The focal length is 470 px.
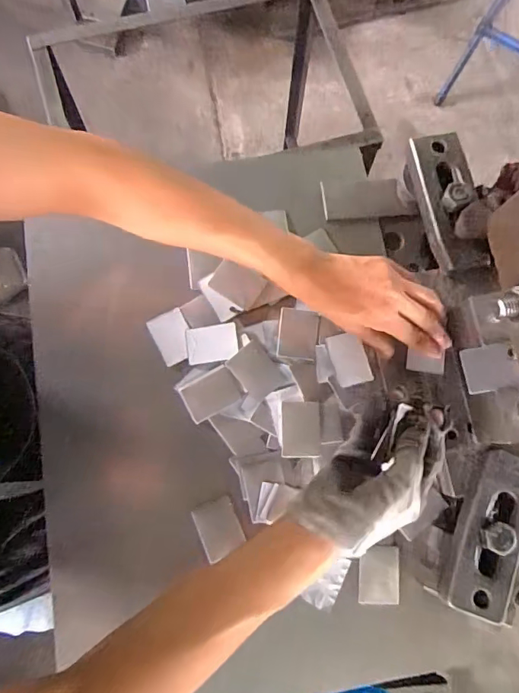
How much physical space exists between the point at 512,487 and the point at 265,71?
1.432 m

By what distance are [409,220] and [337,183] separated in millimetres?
83

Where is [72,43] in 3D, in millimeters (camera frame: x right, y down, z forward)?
(-558, -905, 1396)

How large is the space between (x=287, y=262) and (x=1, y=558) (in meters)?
0.373

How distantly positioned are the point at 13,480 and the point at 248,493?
8.19 inches

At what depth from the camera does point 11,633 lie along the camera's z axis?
1.522ft

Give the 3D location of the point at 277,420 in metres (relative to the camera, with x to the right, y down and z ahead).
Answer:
(0.016, 0.067, 0.420)

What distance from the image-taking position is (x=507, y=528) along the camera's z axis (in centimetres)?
37.7

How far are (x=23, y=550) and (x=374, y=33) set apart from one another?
1624mm

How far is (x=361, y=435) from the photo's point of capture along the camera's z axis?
0.375 m

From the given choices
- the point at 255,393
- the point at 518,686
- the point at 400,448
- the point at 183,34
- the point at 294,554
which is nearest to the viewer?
the point at 294,554

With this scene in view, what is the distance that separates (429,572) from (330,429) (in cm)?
14.7

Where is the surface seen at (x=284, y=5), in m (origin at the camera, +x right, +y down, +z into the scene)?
(0.075, -1.027, 1.411)

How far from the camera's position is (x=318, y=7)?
0.833 m

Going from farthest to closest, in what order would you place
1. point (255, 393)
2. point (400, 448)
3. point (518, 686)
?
point (518, 686), point (255, 393), point (400, 448)

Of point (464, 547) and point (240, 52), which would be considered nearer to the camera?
point (464, 547)

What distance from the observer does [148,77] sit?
141.0 centimetres

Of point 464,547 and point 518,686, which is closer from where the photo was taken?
point 464,547

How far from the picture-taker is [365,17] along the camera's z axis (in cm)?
154.8

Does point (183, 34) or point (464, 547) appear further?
point (183, 34)

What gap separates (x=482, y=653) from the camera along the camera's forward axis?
1165mm

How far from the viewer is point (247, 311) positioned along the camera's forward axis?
0.444 m

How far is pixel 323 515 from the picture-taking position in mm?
321
